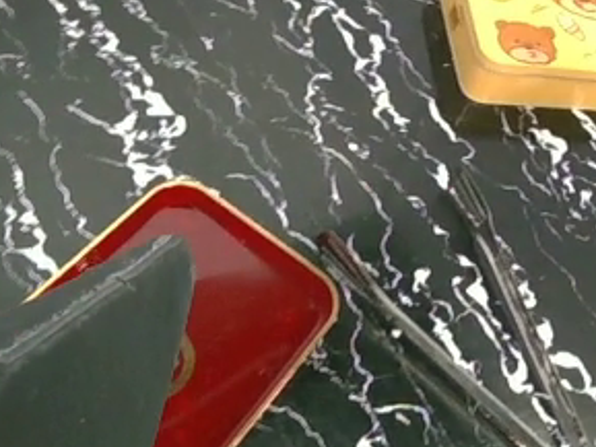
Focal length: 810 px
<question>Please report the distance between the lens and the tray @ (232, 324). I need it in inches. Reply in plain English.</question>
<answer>From the lens, the tray @ (232, 324) is about 23.5 inches away.</answer>
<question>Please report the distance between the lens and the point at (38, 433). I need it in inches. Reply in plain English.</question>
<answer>From the lens, the point at (38, 433) is about 3.8 inches away.</answer>
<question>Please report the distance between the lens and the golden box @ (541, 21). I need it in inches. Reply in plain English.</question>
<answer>From the lens, the golden box @ (541, 21) is about 28.9 inches away.</answer>
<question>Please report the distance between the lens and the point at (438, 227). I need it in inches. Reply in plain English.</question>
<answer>From the lens, the point at (438, 227) is about 26.4 inches away.</answer>
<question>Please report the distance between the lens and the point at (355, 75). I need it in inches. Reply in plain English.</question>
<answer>From the lens, the point at (355, 75) is about 29.1 inches away.</answer>
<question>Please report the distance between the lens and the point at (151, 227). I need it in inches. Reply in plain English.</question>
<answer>From the lens, the point at (151, 227) is about 24.6 inches away.</answer>
